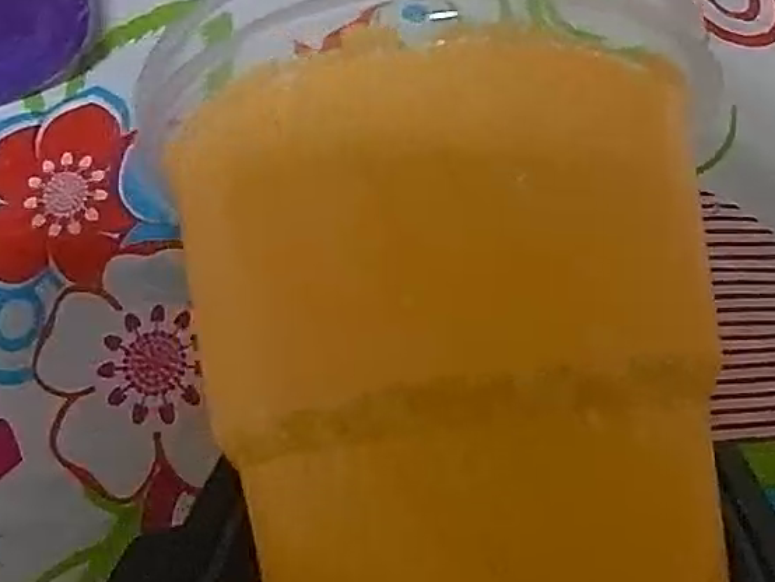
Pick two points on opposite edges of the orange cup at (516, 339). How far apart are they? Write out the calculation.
True size ≈ 5.8 cm
Edge pixels: (205, 396), (714, 303)
Size in pixels = √((714 − 205)² + (396 − 303)²) = 517 px
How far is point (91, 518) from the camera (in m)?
0.118
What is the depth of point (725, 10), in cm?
19.5
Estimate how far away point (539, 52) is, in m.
0.088
